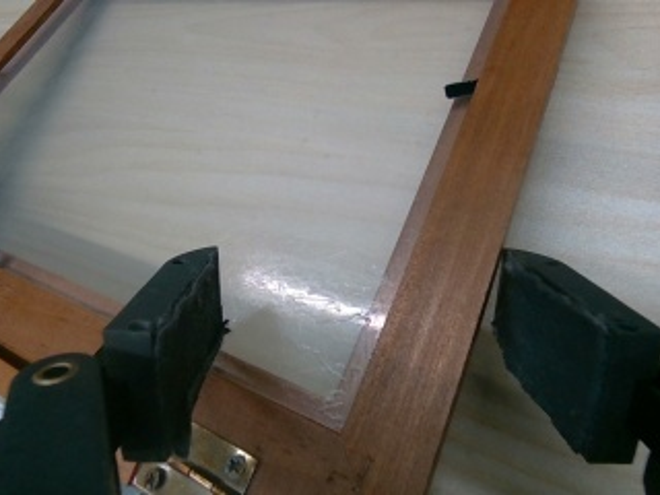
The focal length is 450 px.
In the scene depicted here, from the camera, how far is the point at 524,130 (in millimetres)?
106

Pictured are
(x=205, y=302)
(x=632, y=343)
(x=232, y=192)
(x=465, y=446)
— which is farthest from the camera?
(x=232, y=192)

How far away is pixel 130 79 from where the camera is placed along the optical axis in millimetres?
219

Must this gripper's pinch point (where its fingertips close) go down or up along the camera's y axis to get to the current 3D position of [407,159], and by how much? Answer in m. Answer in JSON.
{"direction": "up", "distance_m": 0.038}

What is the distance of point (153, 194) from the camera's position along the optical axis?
18.7 cm

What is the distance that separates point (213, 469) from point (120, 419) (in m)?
0.028

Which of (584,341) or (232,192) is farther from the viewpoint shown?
(232,192)

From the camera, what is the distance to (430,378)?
85 mm

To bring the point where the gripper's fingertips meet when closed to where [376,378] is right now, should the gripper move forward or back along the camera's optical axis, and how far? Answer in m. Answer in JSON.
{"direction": "back", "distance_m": 0.024}

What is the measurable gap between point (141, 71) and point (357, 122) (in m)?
0.123

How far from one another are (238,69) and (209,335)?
14.5 centimetres

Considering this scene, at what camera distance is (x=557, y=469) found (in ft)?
0.362

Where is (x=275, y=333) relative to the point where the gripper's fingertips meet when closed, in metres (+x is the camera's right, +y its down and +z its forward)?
(-0.025, 0.020, 0.036)

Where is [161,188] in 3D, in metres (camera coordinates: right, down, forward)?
(-0.071, -0.025, 0.187)

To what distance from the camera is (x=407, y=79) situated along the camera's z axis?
6.42 inches

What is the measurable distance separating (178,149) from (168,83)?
0.131ft

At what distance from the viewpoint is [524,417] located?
4.60 inches

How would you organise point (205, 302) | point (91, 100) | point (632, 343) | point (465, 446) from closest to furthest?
point (632, 343) < point (205, 302) < point (465, 446) < point (91, 100)

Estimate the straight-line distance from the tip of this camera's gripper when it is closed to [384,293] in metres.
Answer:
0.024

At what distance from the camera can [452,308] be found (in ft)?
0.296

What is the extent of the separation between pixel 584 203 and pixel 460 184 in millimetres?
49

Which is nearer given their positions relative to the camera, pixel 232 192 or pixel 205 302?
pixel 205 302

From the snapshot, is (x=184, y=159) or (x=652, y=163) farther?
(x=184, y=159)

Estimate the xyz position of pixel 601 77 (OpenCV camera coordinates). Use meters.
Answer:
(0.084, -0.053, 0.139)

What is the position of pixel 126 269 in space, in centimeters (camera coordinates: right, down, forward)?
(-8.2, 0.9, 17.9)

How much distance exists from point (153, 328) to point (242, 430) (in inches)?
1.25

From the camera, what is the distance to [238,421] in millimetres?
84
